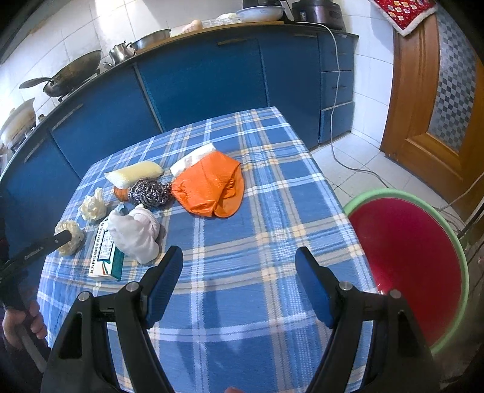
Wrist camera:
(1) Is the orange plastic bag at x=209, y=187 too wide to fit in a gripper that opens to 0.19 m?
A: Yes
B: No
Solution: B
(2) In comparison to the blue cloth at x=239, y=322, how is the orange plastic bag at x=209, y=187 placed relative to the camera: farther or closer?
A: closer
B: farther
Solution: B
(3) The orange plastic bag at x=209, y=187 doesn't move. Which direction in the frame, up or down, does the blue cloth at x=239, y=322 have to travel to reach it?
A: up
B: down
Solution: A
